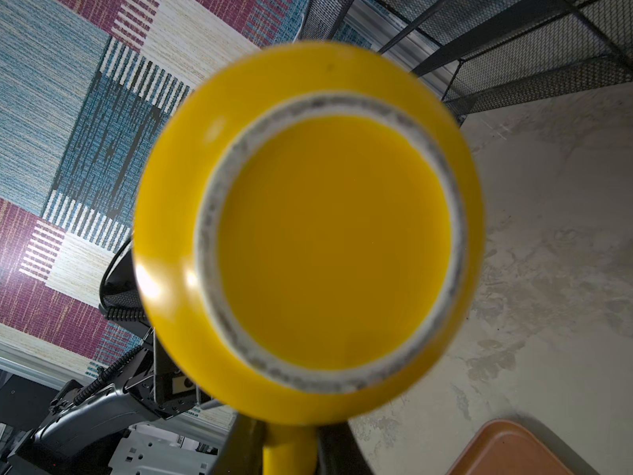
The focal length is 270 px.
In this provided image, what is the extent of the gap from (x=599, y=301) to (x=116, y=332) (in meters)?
0.86

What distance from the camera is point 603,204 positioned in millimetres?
319

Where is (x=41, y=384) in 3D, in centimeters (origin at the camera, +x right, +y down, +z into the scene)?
(-73.2, 36.7, 64.2)

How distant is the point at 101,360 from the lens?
2.072 ft

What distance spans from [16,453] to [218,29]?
2.272 ft

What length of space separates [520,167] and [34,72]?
35.02 inches

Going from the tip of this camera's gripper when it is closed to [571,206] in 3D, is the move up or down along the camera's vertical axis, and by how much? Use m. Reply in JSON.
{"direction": "up", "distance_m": 0.083}

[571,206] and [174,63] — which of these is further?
[174,63]

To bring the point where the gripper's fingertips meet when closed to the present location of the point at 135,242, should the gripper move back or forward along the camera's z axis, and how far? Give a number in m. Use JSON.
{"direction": "back", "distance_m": 0.034}

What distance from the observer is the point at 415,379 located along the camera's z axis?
7.0 centimetres

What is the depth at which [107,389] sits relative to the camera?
25.2cm

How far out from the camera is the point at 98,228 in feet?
1.84

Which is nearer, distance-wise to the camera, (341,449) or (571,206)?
(341,449)

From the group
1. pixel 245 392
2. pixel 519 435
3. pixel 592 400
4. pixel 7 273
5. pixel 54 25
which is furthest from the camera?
pixel 7 273

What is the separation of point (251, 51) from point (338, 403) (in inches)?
25.75

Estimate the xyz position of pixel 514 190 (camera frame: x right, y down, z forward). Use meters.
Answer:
(0.287, -0.065, 0.421)

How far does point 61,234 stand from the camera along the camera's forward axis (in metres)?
0.55

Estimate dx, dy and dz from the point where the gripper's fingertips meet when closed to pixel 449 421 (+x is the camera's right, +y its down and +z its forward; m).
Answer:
(0.172, 0.162, 0.255)

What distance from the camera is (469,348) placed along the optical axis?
1.218 ft

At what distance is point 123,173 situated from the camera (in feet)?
1.80

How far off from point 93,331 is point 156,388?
26.04 inches

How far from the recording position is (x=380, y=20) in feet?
1.82

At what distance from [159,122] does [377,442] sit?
69.0 cm

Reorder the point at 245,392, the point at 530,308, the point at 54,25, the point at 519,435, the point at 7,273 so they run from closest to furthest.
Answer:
the point at 245,392 → the point at 519,435 → the point at 530,308 → the point at 54,25 → the point at 7,273

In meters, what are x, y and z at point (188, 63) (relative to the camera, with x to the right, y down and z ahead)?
(-0.270, -0.343, 0.531)

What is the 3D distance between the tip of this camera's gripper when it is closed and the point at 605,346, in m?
0.32

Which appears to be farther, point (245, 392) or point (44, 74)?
point (44, 74)
